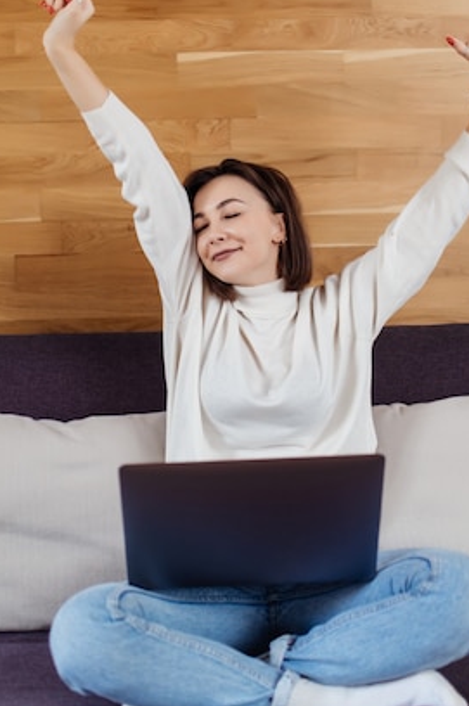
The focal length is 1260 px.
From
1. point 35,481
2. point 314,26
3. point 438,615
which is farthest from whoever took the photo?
point 314,26

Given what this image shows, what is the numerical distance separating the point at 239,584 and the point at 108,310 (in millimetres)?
955

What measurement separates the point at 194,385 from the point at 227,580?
1.33ft

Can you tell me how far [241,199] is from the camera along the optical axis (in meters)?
2.25

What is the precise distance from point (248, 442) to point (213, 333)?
204mm

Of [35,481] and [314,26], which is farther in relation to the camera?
[314,26]

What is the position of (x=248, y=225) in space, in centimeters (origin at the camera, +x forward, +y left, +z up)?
(224, -2, 23)

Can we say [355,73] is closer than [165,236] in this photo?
No

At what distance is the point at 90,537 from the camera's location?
87.6 inches

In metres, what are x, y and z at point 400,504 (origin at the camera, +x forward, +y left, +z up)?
(2.24, -0.29, -0.27)

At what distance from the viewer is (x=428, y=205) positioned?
2.21 m

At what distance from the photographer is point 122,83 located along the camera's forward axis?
2.64 metres

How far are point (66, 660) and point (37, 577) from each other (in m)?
0.37

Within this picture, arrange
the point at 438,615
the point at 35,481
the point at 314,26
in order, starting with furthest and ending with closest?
the point at 314,26, the point at 35,481, the point at 438,615

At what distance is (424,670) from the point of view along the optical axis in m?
1.90

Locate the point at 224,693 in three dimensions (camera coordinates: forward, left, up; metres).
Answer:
(1.85, 0.02, -0.49)

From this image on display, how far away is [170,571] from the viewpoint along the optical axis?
6.23 ft

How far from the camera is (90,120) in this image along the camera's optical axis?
6.89 ft

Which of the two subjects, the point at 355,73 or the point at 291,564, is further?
the point at 355,73

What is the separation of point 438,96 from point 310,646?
1.30 m

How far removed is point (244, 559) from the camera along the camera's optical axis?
1.86 meters

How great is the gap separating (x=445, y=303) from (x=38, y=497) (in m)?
1.04

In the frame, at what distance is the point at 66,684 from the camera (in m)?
1.97
